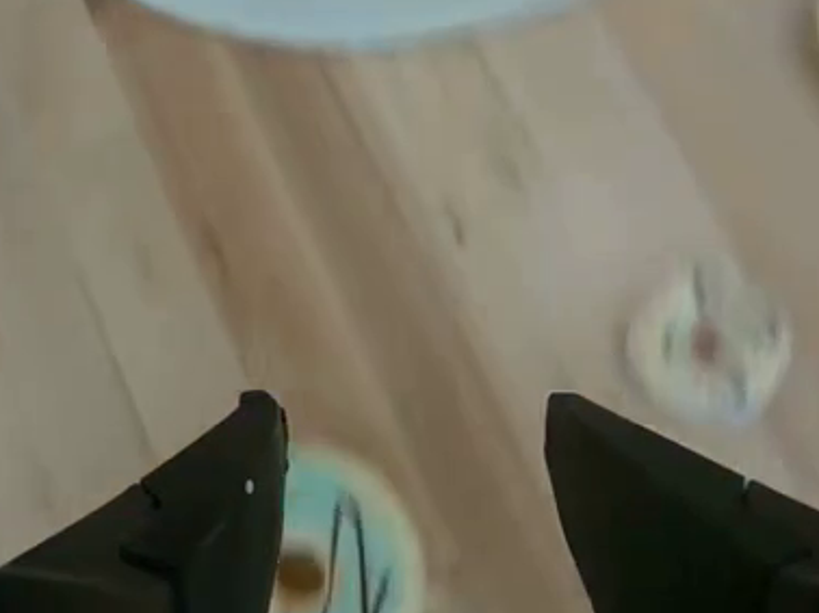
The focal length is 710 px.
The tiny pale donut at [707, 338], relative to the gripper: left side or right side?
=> right
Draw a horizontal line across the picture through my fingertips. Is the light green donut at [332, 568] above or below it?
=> below
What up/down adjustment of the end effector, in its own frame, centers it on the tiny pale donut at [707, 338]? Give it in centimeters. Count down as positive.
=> 3.4
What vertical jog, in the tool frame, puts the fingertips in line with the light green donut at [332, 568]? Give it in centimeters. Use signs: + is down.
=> 10.0
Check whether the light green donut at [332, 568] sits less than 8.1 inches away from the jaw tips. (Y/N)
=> Y
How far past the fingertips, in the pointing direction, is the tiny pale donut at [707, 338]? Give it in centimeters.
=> 10.7
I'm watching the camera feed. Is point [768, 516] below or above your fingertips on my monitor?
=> below
